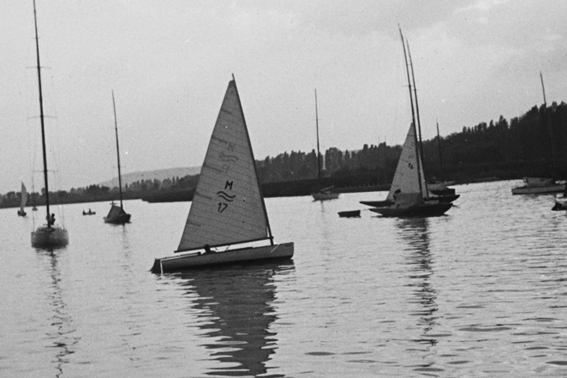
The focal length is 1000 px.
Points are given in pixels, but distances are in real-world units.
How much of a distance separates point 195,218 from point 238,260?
8.67 ft

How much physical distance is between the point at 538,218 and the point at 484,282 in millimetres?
40834

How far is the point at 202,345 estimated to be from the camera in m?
24.1

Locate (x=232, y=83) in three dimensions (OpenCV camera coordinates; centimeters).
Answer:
(-210, -445, 4349)

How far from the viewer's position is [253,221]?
45641 mm

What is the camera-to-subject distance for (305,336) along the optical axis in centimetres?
2408

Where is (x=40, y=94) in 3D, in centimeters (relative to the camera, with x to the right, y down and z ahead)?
(-1815, -704, 7897)

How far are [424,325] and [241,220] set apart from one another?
22.2m

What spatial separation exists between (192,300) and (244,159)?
10880 mm

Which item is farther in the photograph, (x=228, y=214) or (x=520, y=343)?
(x=228, y=214)

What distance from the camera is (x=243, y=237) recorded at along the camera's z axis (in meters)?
45.5

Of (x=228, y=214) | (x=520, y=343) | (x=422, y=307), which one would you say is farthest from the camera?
(x=228, y=214)

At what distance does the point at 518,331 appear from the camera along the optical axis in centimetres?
2159

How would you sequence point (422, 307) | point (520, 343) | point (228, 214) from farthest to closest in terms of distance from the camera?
point (228, 214), point (422, 307), point (520, 343)

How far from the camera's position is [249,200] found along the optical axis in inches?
1767

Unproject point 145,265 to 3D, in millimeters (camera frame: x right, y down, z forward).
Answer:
(-7492, 4216, 56138)

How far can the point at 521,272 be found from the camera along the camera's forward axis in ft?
113

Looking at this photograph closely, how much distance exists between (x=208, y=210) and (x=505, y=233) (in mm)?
19935

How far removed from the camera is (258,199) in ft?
148

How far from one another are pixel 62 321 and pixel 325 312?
28.7ft

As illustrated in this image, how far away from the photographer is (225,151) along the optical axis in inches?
1725

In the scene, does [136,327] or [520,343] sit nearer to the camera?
[520,343]
